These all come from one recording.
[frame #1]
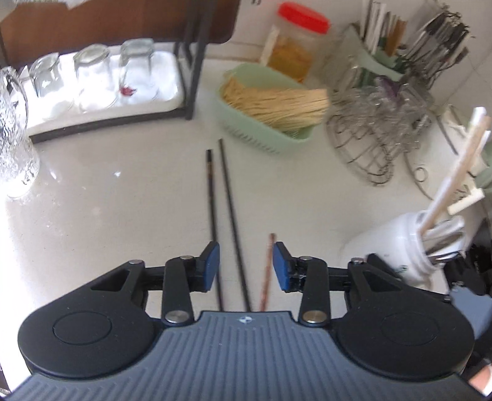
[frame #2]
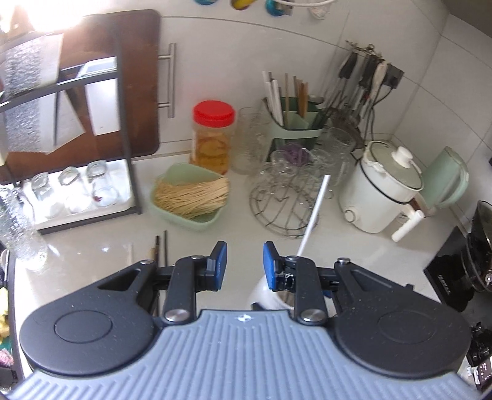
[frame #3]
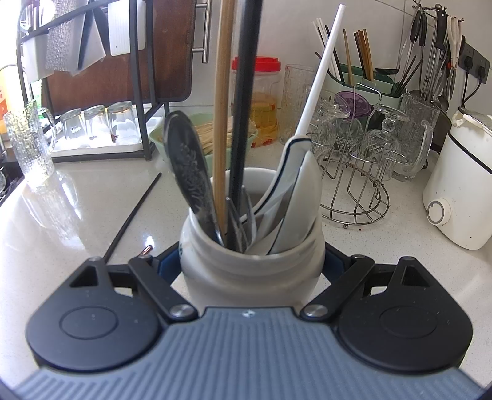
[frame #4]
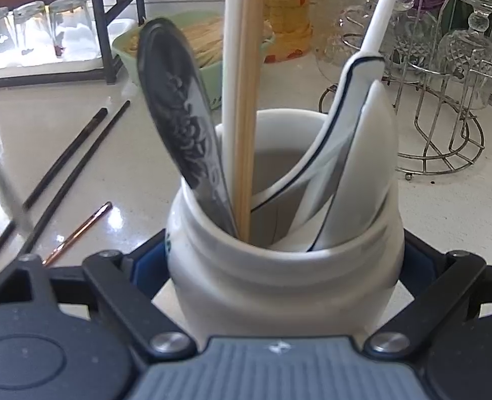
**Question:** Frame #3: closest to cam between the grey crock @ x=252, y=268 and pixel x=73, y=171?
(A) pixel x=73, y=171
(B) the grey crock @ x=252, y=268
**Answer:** B

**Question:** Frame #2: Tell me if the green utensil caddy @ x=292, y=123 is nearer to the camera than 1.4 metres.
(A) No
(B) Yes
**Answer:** B

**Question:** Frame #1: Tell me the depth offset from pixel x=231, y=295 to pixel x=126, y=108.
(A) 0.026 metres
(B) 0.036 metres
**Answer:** B

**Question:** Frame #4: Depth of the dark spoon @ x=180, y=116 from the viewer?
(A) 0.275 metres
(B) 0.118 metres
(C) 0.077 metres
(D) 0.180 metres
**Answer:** C

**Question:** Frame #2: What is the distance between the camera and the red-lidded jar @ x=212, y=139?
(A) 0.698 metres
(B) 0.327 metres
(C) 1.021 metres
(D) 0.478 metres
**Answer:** D

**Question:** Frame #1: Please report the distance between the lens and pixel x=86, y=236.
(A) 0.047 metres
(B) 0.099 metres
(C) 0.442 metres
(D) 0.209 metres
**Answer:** D

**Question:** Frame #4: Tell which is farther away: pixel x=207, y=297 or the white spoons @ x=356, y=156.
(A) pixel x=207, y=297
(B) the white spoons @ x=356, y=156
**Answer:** A

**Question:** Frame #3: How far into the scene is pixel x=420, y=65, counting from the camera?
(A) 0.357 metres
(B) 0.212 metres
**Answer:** A

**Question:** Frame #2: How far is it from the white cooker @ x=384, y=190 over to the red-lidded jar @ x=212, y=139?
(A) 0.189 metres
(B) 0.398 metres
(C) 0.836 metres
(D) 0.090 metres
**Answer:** B

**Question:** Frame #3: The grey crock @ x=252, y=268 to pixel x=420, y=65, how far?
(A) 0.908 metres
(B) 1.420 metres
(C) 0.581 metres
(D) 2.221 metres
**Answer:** C

